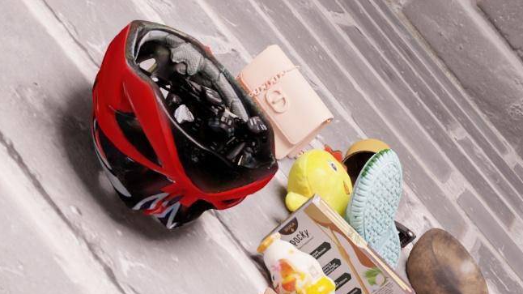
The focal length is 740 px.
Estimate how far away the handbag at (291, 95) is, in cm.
124.1
